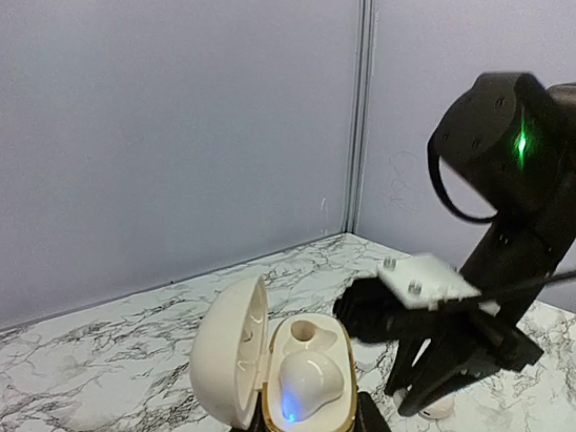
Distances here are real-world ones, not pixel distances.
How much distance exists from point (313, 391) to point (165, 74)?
0.625 metres

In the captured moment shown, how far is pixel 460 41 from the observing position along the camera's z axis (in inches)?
27.41

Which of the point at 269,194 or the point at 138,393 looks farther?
the point at 269,194

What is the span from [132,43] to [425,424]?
0.709 m

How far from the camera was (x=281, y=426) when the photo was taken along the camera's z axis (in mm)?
74

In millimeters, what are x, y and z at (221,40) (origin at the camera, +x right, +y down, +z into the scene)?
(-134, -344, 632)

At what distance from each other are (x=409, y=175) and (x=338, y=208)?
0.224 m

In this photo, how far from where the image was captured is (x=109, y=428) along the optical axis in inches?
12.42

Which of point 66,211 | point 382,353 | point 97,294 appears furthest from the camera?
point 97,294

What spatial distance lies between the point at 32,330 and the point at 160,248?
0.290 metres

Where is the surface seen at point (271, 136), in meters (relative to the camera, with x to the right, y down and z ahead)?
(-0.037, -0.177, 0.774)

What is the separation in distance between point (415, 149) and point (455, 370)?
0.745m

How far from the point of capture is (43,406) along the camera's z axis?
0.322 meters

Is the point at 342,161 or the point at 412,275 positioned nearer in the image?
the point at 412,275

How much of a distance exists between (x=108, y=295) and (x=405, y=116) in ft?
2.618

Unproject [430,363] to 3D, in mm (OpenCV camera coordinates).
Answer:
(93, 97, 206)

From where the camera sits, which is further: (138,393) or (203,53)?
(203,53)

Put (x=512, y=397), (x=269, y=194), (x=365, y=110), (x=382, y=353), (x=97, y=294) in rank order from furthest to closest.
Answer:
(x=365, y=110)
(x=269, y=194)
(x=97, y=294)
(x=382, y=353)
(x=512, y=397)

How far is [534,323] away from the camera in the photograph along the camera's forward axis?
0.523 m

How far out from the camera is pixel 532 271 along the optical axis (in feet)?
0.589

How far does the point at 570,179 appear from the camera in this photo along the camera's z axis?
6.54 inches

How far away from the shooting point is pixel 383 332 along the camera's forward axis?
15.9cm

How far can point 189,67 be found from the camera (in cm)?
60.6
